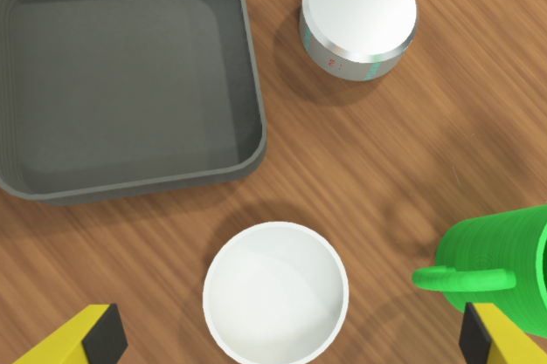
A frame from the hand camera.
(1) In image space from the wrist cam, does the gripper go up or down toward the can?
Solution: up
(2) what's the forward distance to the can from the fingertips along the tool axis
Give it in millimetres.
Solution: 193 mm
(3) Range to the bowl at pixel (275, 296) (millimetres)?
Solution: 242 mm
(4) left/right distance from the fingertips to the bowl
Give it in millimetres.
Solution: 23 mm left
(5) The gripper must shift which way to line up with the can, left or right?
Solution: right
